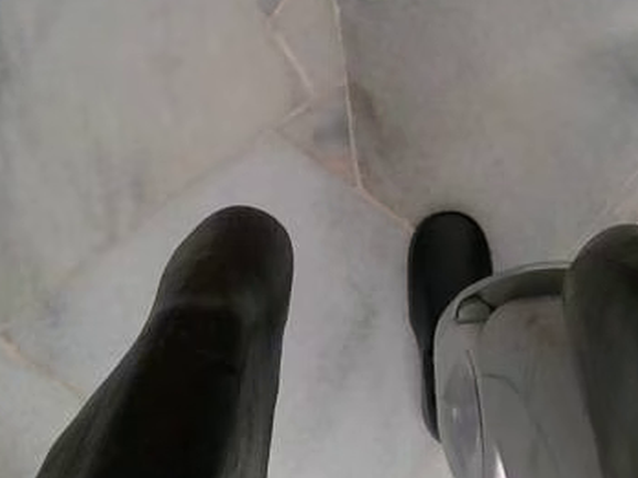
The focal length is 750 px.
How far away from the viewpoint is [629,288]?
0.08 m

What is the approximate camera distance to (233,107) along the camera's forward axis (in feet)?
2.10

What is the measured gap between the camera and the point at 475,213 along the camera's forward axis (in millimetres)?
624

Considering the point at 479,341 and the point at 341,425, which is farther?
the point at 341,425

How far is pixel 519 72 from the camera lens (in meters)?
0.61

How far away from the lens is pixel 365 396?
2.106 ft

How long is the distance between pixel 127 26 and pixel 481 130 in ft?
1.03

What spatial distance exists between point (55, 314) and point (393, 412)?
30.7cm

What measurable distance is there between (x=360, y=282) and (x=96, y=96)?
0.912 feet

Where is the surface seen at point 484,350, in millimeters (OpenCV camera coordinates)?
(53, 35, 233)

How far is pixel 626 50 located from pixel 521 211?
16.0cm

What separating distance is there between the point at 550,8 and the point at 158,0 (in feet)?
1.09

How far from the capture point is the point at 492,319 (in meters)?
0.24

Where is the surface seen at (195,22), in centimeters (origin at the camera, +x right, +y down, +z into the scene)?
(-10.4, -18.4, 64.0)

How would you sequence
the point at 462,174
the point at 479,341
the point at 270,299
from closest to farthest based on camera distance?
the point at 270,299 → the point at 479,341 → the point at 462,174

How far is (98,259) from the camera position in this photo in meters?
0.66

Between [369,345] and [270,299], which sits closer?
[270,299]

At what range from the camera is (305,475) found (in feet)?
2.14

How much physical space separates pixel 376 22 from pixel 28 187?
1.094ft

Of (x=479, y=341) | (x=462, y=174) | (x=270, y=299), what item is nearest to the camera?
(x=270, y=299)

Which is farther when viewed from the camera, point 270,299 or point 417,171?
point 417,171

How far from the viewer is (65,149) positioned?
2.172 ft

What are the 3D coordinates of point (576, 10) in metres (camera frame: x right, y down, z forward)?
(0.215, -0.192, 0.605)
